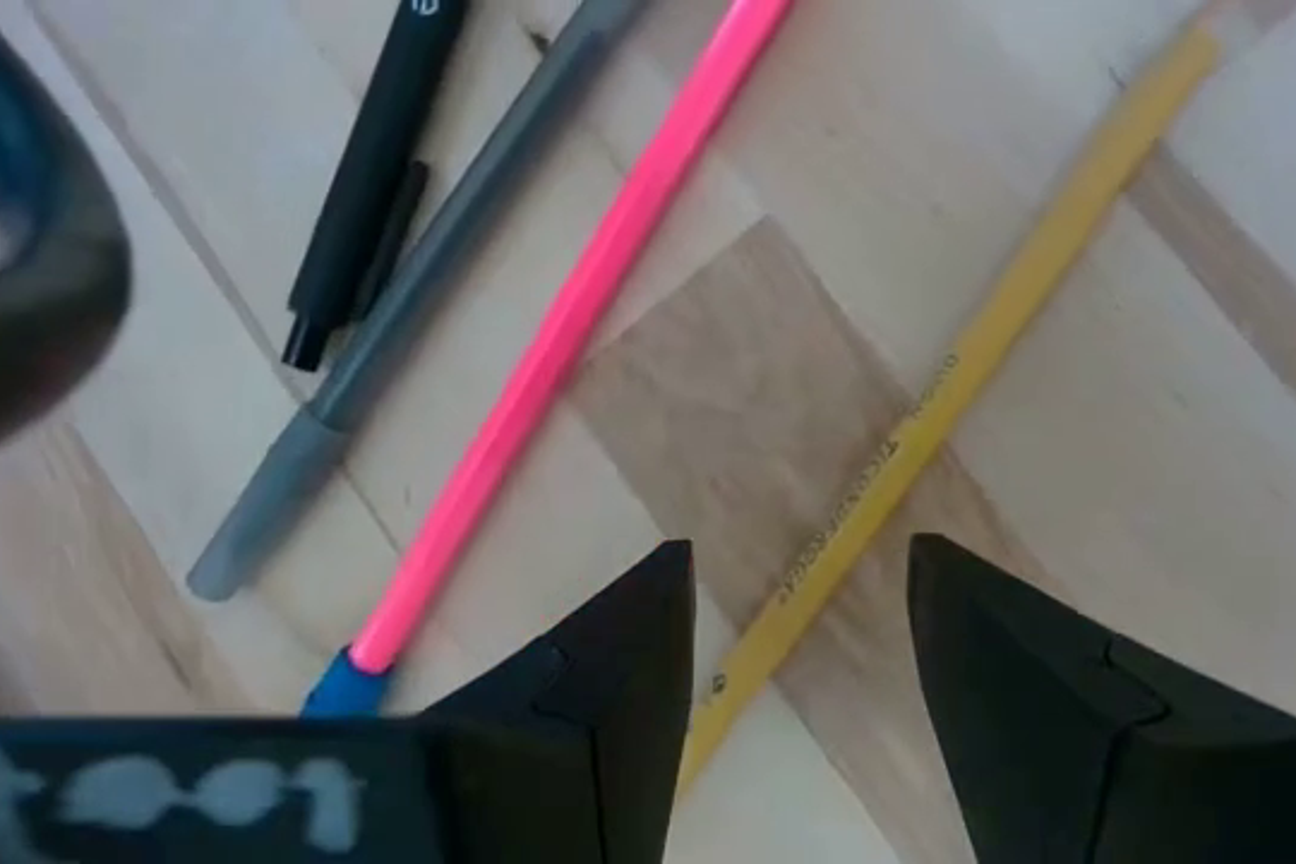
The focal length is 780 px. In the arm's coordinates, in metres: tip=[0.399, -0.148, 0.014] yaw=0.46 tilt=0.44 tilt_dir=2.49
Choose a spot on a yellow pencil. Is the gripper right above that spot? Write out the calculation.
Yellow pencil: at (1155, 97)
Spot straight below the gripper: (821, 563)
Gap right in the picture ≈ 0.051 m
Gap up in the picture ≈ 0.071 m
Picture right, in the arm's axes = (cos(yaw), sin(yaw)) = (cos(0.46), sin(0.46)) = (0.896, 0.444)
Picture up, in the arm's axes = (-sin(yaw), cos(yaw)) = (-0.444, 0.896)
Move = gap right * picture right + gap up * picture up = 0.051 * (0.896, 0.444) + 0.071 * (-0.444, 0.896) = (0.014, 0.086) m
New position = tip + move = (0.399, -0.148) + (0.014, 0.086) = (0.413, -0.062) m
Length of the move = sqrt(0.014^2 + 0.086^2) = 0.087 m
Lined up (within 0.02 m)? 0.087 >= 0.02, so no
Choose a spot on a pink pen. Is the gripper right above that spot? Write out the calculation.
Pink pen: at (351, 692)
Spot straight below the gripper: (821, 563)
Gap right in the picture ≈ -0.083 m
Gap up in the picture ≈ -0.024 m
Picture right, in the arm's axes = (cos(yaw), sin(yaw)) = (cos(0.46), sin(0.46)) = (0.896, 0.444)
Picture up, in the arm's axes = (-sin(yaw), cos(yaw)) = (-0.444, 0.896)
Move = gap right * picture right + gap up * picture up = -0.083 * (0.896, 0.444) + (-0.024) * (-0.444, 0.896) = (-0.064, -0.058) m
New position = tip + move = (0.399, -0.148) + (-0.064, -0.058) = (0.335, -0.206) m
Length of the move = sqrt((-0.064)^2 + (-0.058)^2) = 0.086 m
Lined up (within 0.02 m)? 0.086 >= 0.02, so no
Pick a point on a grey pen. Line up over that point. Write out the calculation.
Grey pen: at (308, 452)
Spot straight below the gripper: (821, 563)
Gap right in the picture ≈ -0.092 m
Gap up in the picture ≈ 0.019 m
Picture right, in the arm's axes = (cos(yaw), sin(yaw)) = (cos(0.46), sin(0.46)) = (0.896, 0.444)
Picture up, in the arm's axes = (-sin(yaw), cos(yaw)) = (-0.444, 0.896)
Move = gap right * picture right + gap up * picture up = -0.092 * (0.896, 0.444) + 0.019 * (-0.444, 0.896) = (-0.091, -0.024) m
New position = tip + move = (0.399, -0.148) + (-0.091, -0.024) = (0.308, -0.172) m
Length of the move = sqrt((-0.091)^2 + (-0.024)^2) = 0.094 m
Lined up before moving (within 0.02 m)? 0.094 >= 0.02, so no
